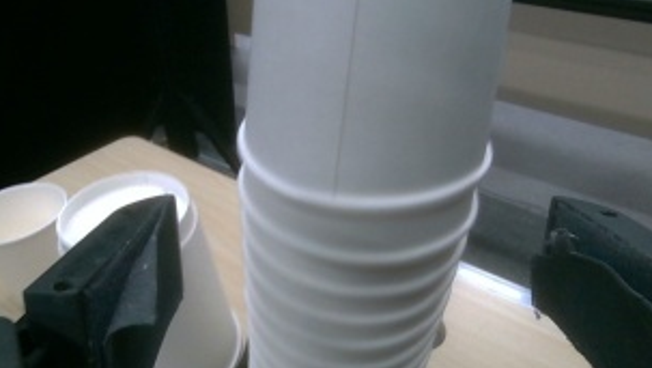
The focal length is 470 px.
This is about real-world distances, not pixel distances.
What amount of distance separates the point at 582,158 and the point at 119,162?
1756mm

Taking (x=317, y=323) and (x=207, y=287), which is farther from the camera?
(x=207, y=287)

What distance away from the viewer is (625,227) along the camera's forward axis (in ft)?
0.27

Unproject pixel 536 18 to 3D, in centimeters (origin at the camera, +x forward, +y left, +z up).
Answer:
(136.3, -60.9, 47.9)

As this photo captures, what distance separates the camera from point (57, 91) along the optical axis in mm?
1033

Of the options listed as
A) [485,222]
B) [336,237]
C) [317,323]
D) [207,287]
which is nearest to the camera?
[336,237]

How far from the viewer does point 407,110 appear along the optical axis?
0.381 ft

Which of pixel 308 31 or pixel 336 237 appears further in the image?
pixel 336 237

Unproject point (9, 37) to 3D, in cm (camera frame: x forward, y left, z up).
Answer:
(92.1, 63.6, 29.4)

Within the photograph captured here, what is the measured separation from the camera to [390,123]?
0.12 meters

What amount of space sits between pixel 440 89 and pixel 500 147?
1.93 m

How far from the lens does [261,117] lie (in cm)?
13.2

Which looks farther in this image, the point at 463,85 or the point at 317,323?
the point at 317,323

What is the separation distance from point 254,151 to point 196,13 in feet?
4.74

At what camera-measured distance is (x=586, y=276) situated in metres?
0.08

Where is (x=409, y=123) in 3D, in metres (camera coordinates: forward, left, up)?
(0.118, -0.021, 0.015)

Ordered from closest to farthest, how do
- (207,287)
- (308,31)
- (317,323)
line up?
(308,31), (317,323), (207,287)

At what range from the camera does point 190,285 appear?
22.4 cm

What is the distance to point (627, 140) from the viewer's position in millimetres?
1955

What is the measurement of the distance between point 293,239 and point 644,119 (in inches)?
60.79

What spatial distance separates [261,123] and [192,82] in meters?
1.49

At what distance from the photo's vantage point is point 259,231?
149 millimetres

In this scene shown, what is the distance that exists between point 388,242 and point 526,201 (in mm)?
1653
